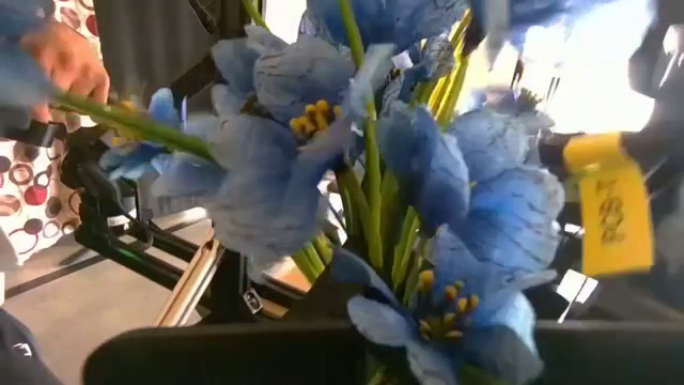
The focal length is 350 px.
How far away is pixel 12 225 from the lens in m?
1.613

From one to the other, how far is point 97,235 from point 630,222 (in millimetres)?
577

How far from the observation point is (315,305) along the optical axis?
2.53 inches

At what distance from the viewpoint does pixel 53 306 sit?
1.489m

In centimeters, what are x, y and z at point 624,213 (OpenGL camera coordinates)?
(12.8, -0.9, -15.9)

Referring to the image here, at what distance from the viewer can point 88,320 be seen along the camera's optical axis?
4.693 feet

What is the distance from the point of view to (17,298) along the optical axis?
1.493 meters

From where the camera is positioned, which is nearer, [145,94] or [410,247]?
[410,247]

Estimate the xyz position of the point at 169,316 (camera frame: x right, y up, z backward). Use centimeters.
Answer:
(-17.3, -11.9, -33.4)

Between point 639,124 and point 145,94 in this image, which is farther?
point 145,94

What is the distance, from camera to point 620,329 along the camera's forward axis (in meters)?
0.036

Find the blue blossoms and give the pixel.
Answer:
(322, 140)

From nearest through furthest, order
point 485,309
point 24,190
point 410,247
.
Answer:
point 485,309
point 410,247
point 24,190

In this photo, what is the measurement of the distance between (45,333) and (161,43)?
1.530 m

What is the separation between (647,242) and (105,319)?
1806 mm

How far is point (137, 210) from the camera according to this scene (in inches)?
19.60

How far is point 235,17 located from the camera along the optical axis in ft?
0.943

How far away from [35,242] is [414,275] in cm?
227.6
